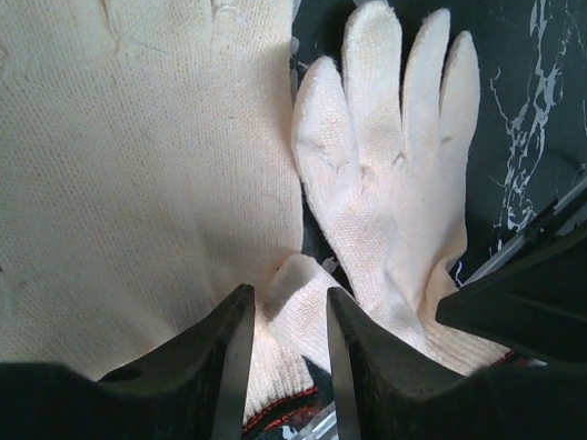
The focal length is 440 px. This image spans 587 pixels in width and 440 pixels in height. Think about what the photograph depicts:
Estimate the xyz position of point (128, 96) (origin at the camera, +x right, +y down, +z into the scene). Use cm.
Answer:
(-4.3, -3.2, 11.5)

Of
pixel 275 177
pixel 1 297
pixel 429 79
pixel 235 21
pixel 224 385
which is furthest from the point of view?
pixel 429 79

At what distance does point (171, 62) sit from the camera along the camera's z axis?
120 mm

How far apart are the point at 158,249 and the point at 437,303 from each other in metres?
0.158

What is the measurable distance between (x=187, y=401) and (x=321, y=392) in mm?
169

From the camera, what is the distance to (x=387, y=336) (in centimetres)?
9.7

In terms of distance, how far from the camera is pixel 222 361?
0.283 ft

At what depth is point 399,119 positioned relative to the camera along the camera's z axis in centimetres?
18.6

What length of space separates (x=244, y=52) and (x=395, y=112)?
0.251 feet

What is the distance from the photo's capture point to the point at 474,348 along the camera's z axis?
23.3 cm

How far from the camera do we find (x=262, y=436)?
0.193 meters

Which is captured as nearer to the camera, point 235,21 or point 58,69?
point 58,69

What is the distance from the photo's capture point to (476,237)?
27.0 centimetres

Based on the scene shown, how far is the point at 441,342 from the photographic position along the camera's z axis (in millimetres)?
237

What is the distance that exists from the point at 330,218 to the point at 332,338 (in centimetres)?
6.2

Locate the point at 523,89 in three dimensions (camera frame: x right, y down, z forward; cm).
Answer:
(13.4, -7.6, 25.6)

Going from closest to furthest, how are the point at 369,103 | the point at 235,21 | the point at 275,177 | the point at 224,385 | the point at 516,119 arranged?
the point at 224,385 → the point at 235,21 → the point at 275,177 → the point at 369,103 → the point at 516,119

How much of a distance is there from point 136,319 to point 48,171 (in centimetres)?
4.8

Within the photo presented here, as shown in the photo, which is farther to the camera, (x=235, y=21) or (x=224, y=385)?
(x=235, y=21)

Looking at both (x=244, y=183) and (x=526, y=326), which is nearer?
(x=244, y=183)

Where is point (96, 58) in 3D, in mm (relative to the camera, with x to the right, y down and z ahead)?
(-49, -40, 109)

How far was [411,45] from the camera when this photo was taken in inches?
7.34

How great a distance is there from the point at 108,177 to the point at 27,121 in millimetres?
22
